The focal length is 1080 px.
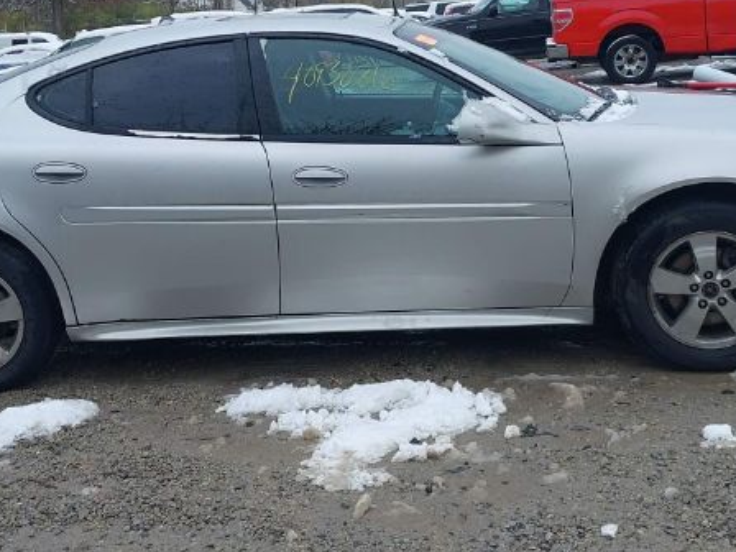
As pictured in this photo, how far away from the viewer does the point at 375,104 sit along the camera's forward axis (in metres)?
4.38

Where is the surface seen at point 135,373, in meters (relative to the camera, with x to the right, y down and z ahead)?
(-1.02, 0.42, 4.80)

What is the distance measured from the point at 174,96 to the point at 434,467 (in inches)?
73.5

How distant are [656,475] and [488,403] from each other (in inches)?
29.5

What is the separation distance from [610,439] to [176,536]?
1.52 metres

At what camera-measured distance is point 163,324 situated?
14.7ft

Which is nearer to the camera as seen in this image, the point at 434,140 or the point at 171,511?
the point at 171,511

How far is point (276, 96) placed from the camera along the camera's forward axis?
14.5 ft

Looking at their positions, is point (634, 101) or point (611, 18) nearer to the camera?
point (634, 101)

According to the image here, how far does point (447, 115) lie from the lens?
433 cm

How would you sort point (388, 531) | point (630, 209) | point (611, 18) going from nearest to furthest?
point (388, 531) → point (630, 209) → point (611, 18)

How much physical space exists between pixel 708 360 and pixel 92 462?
2.38 m

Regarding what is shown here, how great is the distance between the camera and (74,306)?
14.6 ft

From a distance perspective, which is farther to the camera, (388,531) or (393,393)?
(393,393)

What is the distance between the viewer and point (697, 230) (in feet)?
13.8

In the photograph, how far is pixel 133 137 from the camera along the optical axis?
14.4ft

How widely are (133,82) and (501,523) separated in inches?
93.1

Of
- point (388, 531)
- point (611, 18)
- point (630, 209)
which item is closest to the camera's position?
point (388, 531)

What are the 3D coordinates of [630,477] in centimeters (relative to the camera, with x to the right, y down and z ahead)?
(85, 65, 358)

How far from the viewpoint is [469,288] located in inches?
170

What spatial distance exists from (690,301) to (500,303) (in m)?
0.74

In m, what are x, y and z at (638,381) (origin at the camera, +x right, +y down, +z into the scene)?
(1.07, 0.41, 4.33)

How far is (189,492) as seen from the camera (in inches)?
145
